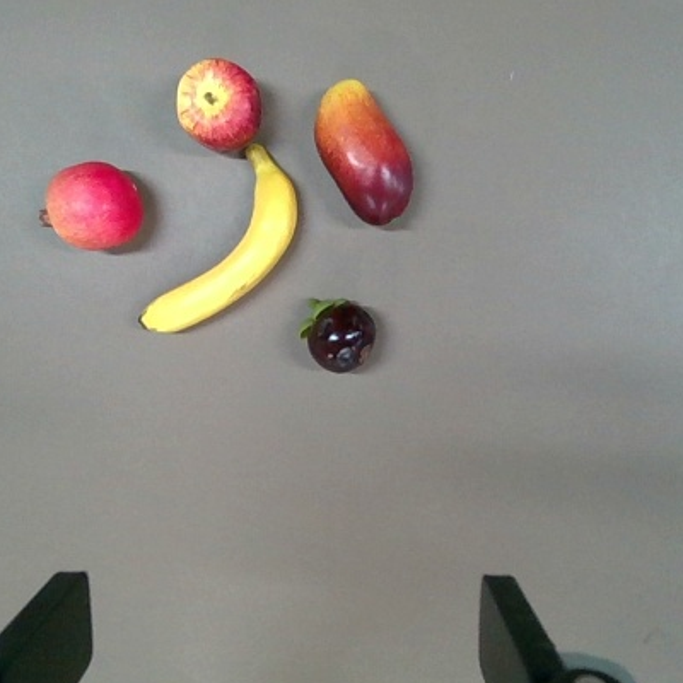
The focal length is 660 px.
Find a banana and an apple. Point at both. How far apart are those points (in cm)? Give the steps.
Banana: pixel (231, 279), depth ≈ 56.9 cm
Apple: pixel (215, 87), depth ≈ 52.6 cm
Difference across the image ≈ 14.8 cm
Depth difference = 56.9 − 52.6 = 4.3 cm
Distance = √(difference across the image² + depth difference²) = √(14.8² + 4.3²) = 15.4 cm
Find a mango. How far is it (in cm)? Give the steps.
Location: (361, 147)
Edges: (326, 91), (400, 213)
Span in the image = √((400 − 326)² + (213 − 91)²) = 143 px
True span ≈ 11.8 cm
Depth = focal length × true span / span in the image = 660 × 11.8 / 143 = 54.5 cm
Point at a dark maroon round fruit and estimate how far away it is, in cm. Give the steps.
Location: (338, 333)
Edges: (326, 370), (350, 300)
Span in the image = √((350 − 326)² + (370 − 300)²) = 74 px
True span ≈ 6.3 cm
Depth = focal length × true span / span in the image = 660 × 6.3 / 74 = 56.2 cm
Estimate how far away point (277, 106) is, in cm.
58.6
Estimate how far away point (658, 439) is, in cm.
59.5
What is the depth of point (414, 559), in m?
0.629
